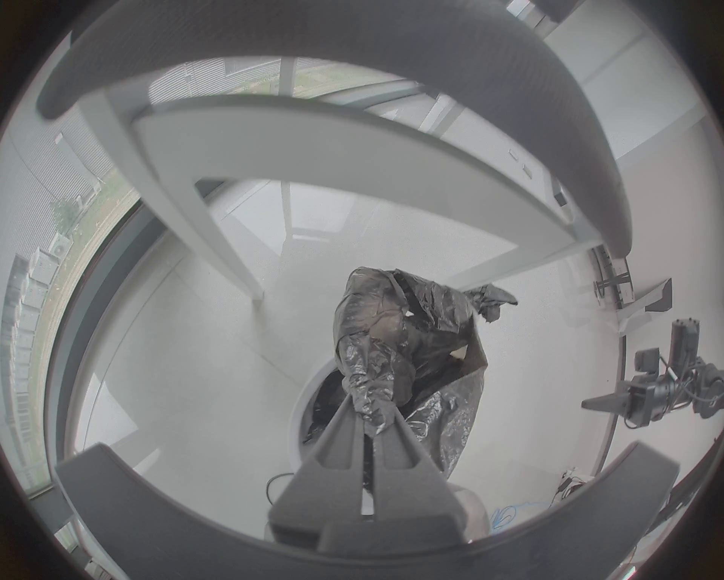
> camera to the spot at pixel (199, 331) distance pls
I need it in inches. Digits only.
13.3
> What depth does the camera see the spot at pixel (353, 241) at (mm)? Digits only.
494
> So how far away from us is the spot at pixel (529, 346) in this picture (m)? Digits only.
0.600
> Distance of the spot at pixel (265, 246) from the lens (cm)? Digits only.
42.0
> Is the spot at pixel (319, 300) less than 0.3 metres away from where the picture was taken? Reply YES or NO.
NO
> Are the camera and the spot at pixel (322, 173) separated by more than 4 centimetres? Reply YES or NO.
YES
